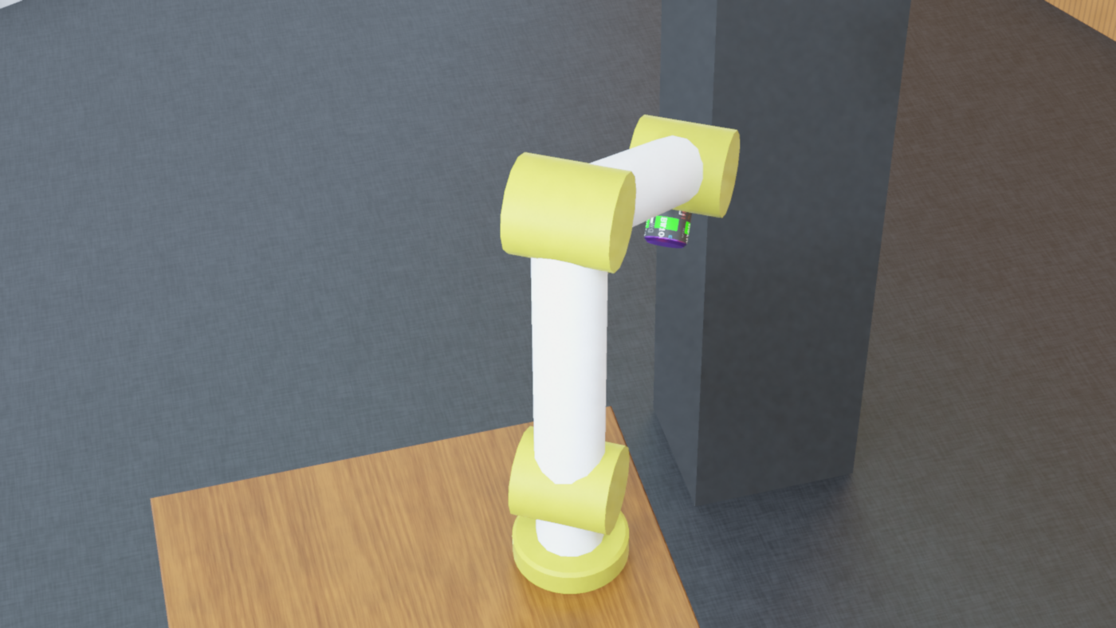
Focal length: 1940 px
The distance from the camera to the point at [420, 123] is 14.2 feet.
Relative to the camera, the point at [588, 256] sits at a depth of 6.0 feet.
The camera is separated from the point at [950, 168] by 13.7 feet.
The z-distance from the camera to the point at [706, 590] is 10.9 feet.
Relative to the camera, the point at [574, 575] sits at a depth of 6.9 feet.
